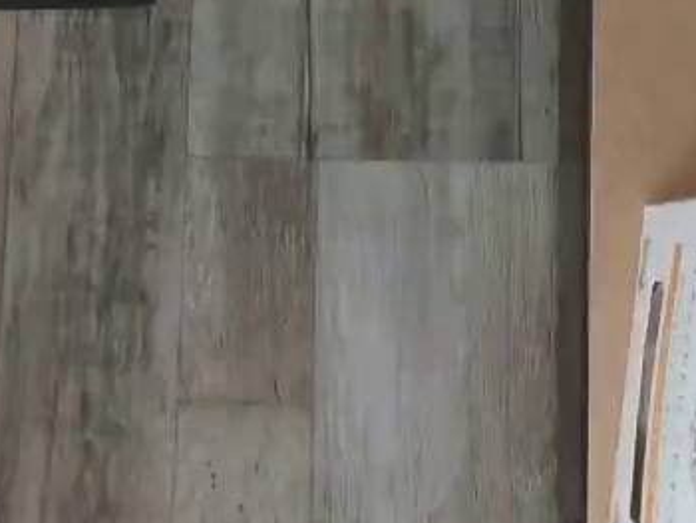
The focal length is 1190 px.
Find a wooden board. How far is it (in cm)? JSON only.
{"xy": [436, 374], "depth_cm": 47.0}
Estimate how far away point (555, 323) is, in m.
0.47
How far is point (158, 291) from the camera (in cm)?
47.5
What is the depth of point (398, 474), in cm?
46.5
